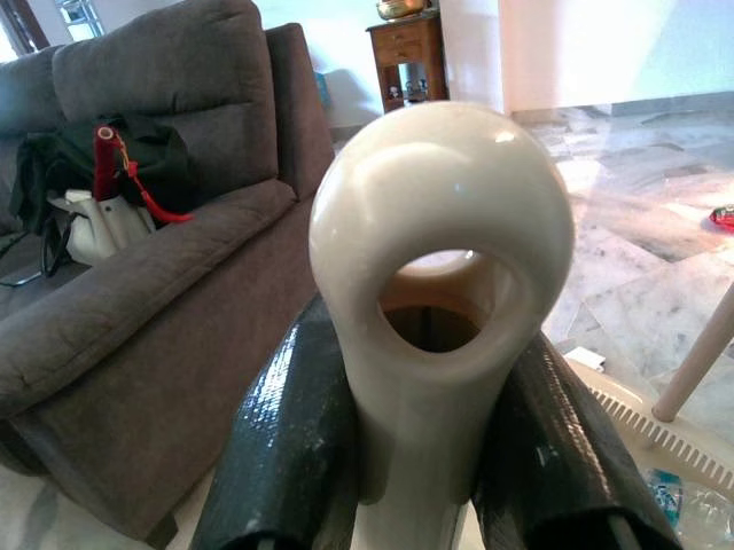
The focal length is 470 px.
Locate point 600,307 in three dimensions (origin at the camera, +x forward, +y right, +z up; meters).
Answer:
(1.260, 0.631, -0.095)

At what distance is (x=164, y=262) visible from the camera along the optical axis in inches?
33.45

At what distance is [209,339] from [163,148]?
0.412m

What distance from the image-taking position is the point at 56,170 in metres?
1.035

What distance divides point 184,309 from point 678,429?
769 mm

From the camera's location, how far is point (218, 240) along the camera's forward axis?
2.957 ft

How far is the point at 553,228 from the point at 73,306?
0.903 meters

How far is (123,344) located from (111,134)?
0.368 m

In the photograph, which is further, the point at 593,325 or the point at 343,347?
the point at 593,325

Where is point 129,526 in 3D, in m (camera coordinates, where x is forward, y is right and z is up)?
(0.856, -0.440, -0.468)

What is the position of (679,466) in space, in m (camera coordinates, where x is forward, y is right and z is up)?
(0.427, 0.287, -0.179)

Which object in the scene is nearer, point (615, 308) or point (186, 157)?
point (186, 157)

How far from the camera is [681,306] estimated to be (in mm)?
1195

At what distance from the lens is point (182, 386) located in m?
0.876

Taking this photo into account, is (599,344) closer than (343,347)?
No

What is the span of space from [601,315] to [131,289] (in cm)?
112.0

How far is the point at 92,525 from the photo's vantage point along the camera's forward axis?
1020 millimetres

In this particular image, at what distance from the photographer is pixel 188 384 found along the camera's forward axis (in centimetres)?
88.3

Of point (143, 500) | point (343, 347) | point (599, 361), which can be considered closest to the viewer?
point (343, 347)

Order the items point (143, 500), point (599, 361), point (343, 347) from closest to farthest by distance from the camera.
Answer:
point (343, 347) < point (143, 500) < point (599, 361)

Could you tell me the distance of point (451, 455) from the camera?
6.6 cm

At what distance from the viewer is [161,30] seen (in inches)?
39.04

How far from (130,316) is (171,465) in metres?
0.301
